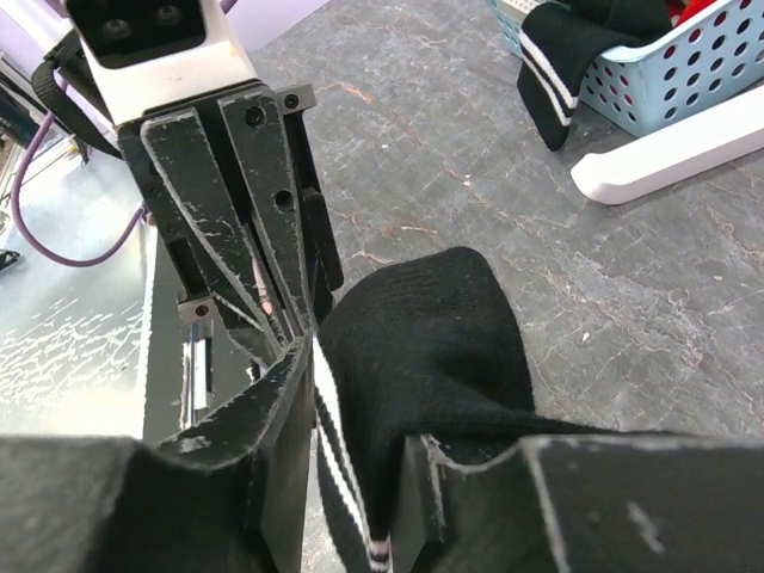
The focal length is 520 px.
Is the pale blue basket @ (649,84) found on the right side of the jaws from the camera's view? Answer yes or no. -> Yes
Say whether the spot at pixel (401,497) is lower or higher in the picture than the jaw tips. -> Lower
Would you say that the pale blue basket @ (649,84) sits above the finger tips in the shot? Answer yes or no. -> Yes
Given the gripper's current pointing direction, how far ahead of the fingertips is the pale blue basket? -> Roughly 0.200 meters
